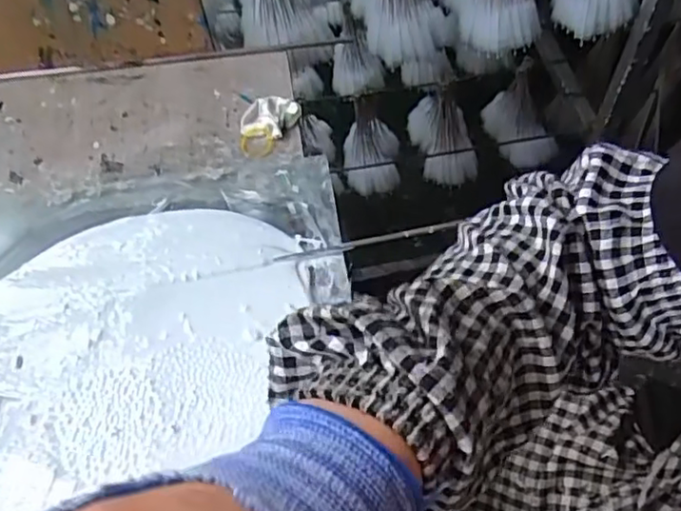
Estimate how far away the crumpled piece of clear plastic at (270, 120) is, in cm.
59.9
